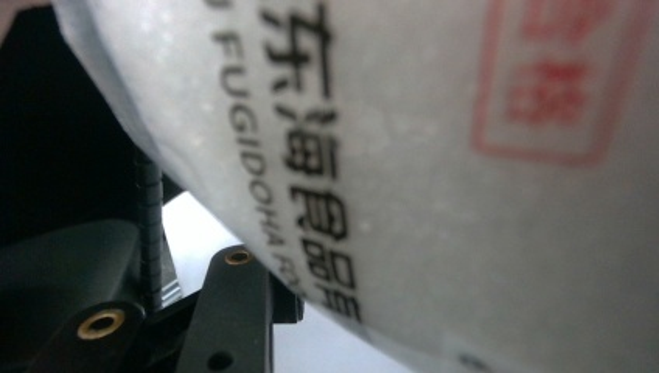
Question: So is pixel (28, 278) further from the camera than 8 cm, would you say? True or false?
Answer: true

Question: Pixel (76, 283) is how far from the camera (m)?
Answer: 0.177 m

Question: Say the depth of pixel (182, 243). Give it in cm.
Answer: 30.0 cm

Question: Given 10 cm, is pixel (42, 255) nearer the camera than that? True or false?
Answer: false

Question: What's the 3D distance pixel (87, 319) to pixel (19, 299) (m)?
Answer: 0.147 m

